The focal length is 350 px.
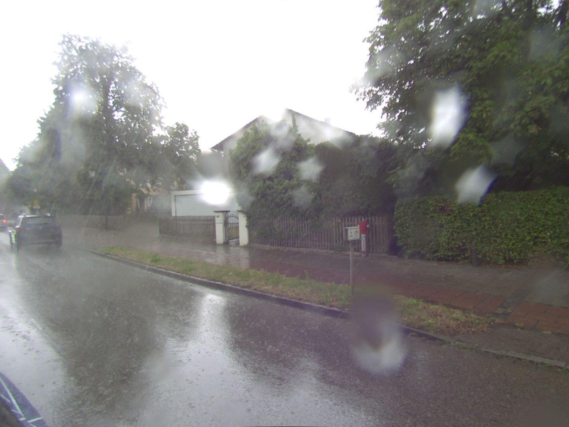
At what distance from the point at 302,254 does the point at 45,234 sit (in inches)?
454

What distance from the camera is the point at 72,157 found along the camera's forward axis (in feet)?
89.8

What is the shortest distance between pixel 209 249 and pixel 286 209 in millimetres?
3268

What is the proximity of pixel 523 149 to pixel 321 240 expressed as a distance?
5.76 metres

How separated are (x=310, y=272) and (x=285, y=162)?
3.90 m

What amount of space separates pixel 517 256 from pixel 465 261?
1.08 meters

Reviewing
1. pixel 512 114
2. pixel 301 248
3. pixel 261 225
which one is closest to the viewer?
pixel 512 114

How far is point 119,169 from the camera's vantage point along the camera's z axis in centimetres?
2989

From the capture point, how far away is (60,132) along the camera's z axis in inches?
1106

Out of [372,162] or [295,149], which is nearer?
[372,162]

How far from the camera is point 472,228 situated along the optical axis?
26.1 ft

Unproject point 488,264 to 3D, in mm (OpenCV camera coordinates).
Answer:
(4581, 1120, 7951)

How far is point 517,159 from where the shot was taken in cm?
757

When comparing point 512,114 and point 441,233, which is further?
point 441,233

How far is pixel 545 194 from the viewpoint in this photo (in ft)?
23.3

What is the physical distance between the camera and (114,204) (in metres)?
29.5

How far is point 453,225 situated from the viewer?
8255 millimetres

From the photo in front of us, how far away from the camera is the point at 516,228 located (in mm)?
7468

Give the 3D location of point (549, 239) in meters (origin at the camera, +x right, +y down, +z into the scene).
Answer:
(5.34, 0.51, 7.10)

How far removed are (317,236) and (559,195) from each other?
618 centimetres

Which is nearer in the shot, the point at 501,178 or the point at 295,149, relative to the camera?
the point at 501,178

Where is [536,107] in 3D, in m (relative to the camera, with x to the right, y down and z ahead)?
(4.12, -1.68, 5.77)

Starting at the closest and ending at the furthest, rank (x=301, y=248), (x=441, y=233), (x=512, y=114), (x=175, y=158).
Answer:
(x=512, y=114) → (x=441, y=233) → (x=301, y=248) → (x=175, y=158)
